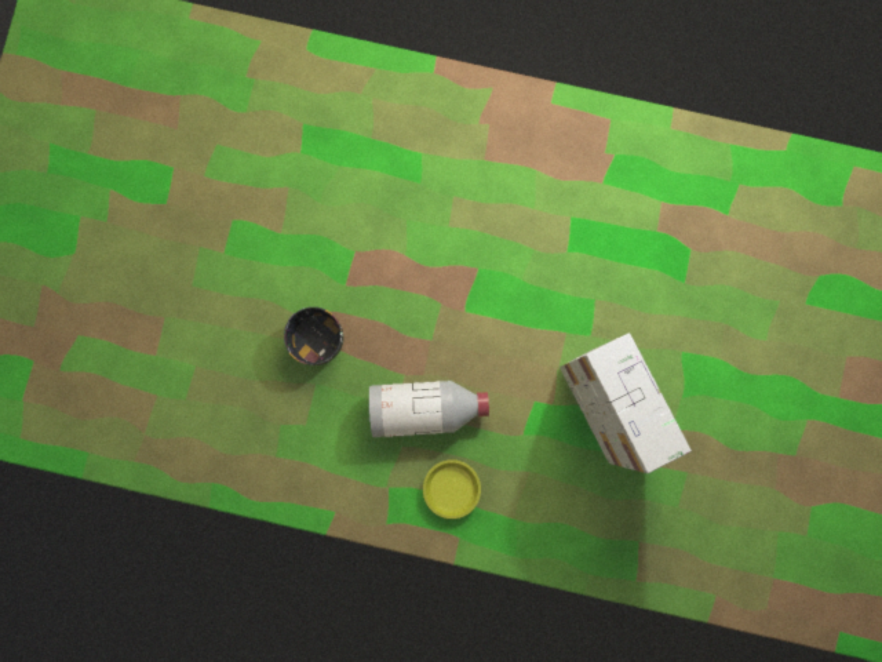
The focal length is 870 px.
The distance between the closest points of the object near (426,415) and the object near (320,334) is 57 millimetres.
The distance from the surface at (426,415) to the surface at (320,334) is 180 millimetres.
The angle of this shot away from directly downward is 6°.
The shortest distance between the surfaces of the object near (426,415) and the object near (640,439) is 98 millimetres.
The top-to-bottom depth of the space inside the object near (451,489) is 12 millimetres.
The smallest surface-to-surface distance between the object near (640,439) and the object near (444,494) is 154 millimetres.
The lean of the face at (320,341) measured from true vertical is 90°.
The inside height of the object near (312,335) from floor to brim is 47 millimetres.
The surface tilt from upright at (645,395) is 90°.
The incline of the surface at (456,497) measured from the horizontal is 0°.
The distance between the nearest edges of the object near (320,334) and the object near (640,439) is 272 millimetres.
